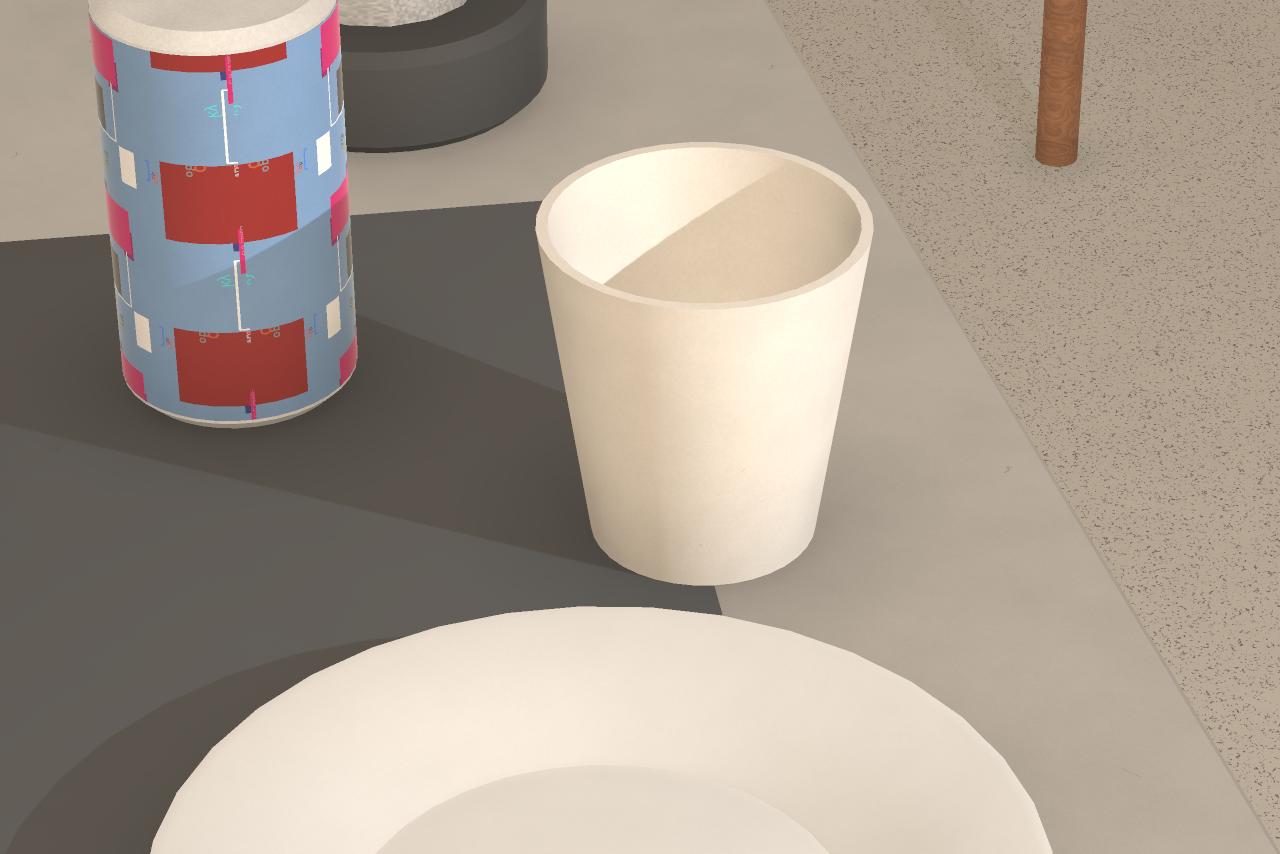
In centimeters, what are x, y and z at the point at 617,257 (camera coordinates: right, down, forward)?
(-0.6, -4.4, 97.5)

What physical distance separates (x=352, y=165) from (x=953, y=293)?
1207 mm

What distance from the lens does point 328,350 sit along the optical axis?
102.3cm

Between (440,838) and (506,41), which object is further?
(506,41)

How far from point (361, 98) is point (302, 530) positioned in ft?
0.680

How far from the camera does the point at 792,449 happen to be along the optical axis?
94.1 centimetres

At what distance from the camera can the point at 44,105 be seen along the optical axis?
3.899ft

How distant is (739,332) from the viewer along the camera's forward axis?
35.70 inches

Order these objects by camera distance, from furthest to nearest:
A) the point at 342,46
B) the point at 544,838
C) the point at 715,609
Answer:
the point at 342,46 → the point at 715,609 → the point at 544,838

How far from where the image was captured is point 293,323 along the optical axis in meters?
1.009

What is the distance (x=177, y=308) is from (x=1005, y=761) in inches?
10.76

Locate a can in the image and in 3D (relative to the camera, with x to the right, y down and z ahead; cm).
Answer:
[227, 204], at (-10.9, -5.9, 98.3)

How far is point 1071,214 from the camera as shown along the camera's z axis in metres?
2.409

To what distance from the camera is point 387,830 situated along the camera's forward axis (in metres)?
0.870

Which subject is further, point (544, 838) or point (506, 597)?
point (506, 597)

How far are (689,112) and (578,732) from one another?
0.335 metres

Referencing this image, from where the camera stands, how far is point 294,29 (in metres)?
0.967

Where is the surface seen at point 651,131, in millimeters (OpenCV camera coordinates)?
(4, -93, 1171)
